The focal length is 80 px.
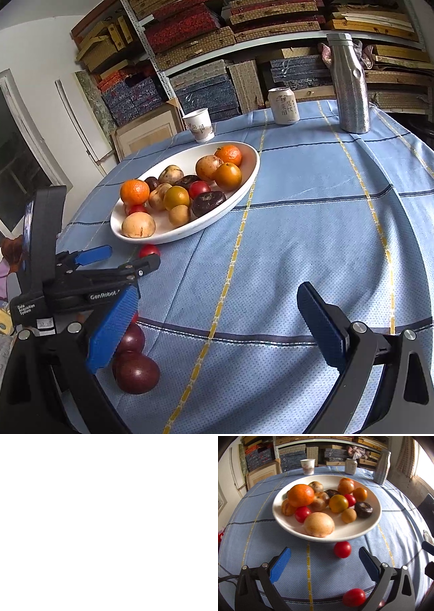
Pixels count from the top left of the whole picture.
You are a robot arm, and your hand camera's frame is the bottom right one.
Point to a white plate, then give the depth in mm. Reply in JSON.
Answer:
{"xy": [353, 530], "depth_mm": 141}

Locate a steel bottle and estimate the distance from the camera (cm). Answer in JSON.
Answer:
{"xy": [382, 467], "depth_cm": 26.4}

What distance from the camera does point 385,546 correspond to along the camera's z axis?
133 mm

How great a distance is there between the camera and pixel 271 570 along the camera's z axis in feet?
0.19

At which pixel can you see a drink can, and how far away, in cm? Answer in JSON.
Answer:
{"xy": [351, 466], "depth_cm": 33.6}

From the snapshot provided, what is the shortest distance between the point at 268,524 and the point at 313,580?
0.16m

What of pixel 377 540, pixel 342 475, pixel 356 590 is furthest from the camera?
pixel 342 475

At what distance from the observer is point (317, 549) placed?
13.4 centimetres

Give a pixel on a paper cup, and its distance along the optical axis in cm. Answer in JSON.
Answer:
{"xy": [308, 467], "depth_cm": 32.3}

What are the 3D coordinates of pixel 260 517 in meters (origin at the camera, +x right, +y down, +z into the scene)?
(-0.174, -0.019, 0.178)

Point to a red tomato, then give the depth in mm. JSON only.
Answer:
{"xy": [342, 549], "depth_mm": 110}

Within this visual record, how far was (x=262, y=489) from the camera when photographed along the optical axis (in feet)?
0.97

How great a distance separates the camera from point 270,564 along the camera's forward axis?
0.216ft

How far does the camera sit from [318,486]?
0.605 ft

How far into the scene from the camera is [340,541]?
0.10 metres

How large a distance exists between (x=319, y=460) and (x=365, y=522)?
4.364ft

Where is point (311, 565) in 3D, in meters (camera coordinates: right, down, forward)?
(-0.020, 0.063, 0.117)

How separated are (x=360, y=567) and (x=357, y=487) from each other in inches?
8.86

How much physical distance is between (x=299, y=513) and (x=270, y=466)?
123.7 cm

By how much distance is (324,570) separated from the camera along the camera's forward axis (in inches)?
4.42

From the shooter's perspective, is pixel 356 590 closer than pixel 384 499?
Yes

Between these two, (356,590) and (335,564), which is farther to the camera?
(335,564)
